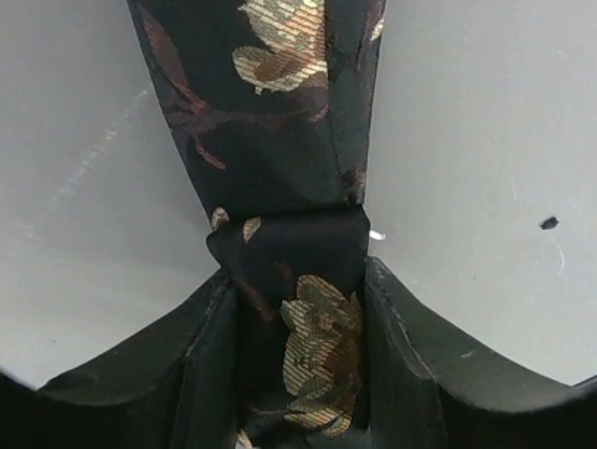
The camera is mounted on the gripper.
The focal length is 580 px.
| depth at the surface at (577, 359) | 8 inches |
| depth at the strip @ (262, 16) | 4 inches |
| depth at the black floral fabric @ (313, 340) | 5 inches |
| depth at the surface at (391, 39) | 4 inches |
